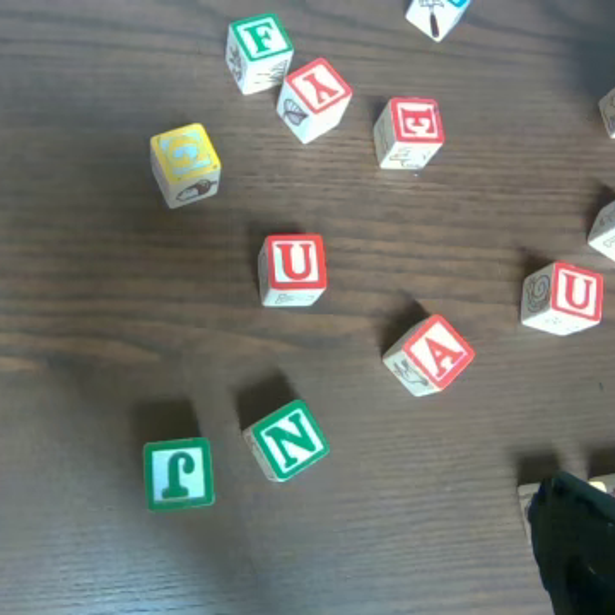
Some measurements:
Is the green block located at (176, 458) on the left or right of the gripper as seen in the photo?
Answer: Left.
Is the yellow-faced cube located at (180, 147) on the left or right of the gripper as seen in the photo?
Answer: Left.
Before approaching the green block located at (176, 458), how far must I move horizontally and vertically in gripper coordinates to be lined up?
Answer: 3.5 centimeters to the left, 10.0 centimeters down.
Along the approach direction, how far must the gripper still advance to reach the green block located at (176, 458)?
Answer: Around 12.6 centimeters.
